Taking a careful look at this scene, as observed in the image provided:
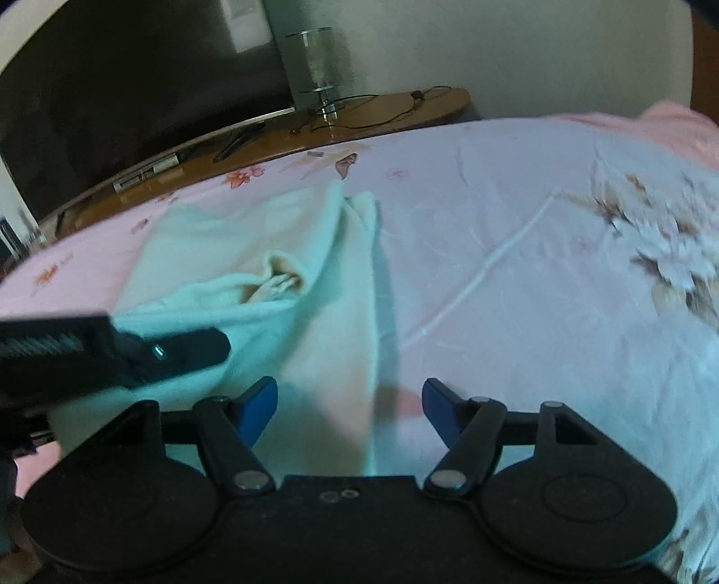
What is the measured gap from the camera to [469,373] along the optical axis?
16.6 cm

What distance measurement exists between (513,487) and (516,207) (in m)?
0.264

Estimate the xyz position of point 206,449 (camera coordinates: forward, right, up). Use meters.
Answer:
(0.067, -0.034, -0.033)

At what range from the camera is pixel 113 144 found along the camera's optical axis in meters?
0.745

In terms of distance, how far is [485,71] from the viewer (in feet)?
2.730

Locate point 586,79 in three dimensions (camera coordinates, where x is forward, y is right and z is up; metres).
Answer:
(0.778, 0.849, 0.828)

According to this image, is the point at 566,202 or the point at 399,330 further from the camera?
the point at 566,202

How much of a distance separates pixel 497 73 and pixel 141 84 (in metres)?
1.096

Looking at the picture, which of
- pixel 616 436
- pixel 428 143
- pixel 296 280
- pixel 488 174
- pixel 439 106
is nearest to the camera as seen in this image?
pixel 616 436

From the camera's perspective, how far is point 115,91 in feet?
2.052

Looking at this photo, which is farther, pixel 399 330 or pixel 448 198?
pixel 448 198

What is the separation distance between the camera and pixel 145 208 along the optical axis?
0.440 metres

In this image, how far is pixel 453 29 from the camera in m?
0.740

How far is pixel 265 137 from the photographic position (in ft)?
2.625

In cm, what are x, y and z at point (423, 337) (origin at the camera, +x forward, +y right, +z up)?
(18.7, 4.0, -1.8)

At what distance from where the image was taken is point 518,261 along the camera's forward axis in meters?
0.215

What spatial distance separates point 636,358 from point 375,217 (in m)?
0.223

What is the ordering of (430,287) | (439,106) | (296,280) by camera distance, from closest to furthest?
(296,280) → (430,287) → (439,106)

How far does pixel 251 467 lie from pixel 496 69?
1.222 m

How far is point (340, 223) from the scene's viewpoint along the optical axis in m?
0.251

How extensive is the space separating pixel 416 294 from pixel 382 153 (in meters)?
0.240

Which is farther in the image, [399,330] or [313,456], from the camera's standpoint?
[399,330]

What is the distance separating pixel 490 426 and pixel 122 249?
1.501 ft
